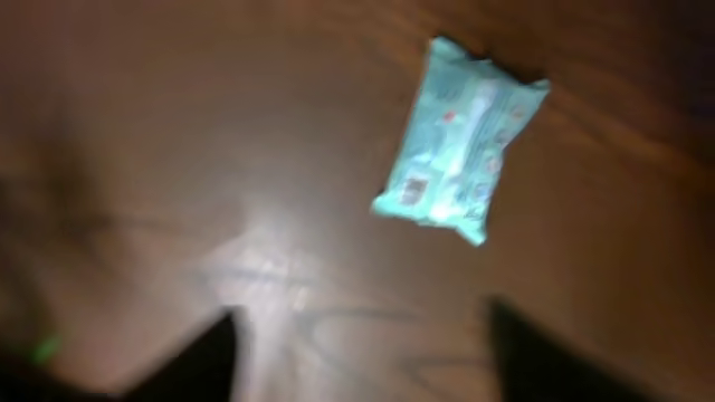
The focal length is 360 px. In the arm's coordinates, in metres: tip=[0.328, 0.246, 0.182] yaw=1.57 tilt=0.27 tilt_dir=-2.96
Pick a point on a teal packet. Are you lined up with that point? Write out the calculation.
Teal packet: at (475, 107)
Spot straight below the gripper: (368, 205)
Error right in the picture ≈ 0.077 m
Error up in the picture ≈ 0.073 m
Picture right, in the arm's axes = (cos(yaw), sin(yaw)) = (cos(1.57), sin(1.57)) = (0.001, 1.000)
Picture up, in the arm's axes = (-sin(yaw), cos(yaw)) = (-1.000, 0.001)
Move = error right × picture right + error up × picture up = 0.077 × (0.001, 1.000) + 0.073 × (-1.000, 0.001) = (-0.073, 0.077) m
Goal = tip + move = (0.328, 0.246) + (-0.073, 0.077) = (0.255, 0.323) m
Distance to move = √((-0.073)² + 0.077²) = 0.106 m
Lined up (within 0.02 m)? 0.106 ≥ 0.02, so no
